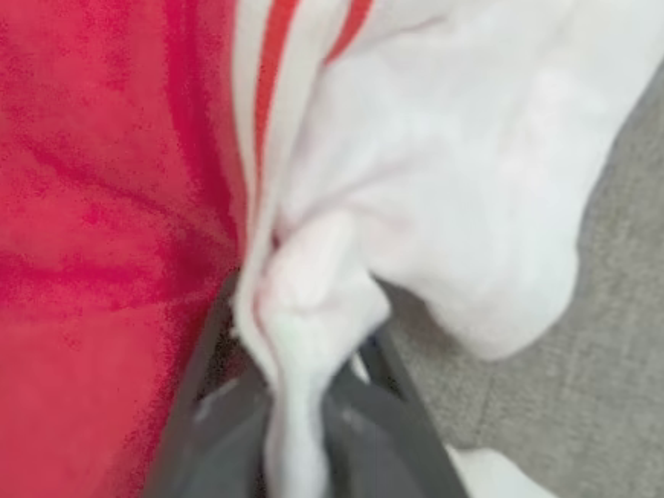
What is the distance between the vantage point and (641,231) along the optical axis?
144mm

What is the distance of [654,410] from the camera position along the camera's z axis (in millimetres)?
139

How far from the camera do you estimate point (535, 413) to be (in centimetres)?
13.5

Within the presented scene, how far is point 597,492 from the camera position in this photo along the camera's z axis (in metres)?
0.135

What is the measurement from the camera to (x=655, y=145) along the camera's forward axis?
0.149m

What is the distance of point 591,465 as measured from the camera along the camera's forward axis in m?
0.135

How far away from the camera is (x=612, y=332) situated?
5.51 inches

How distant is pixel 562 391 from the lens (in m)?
0.136
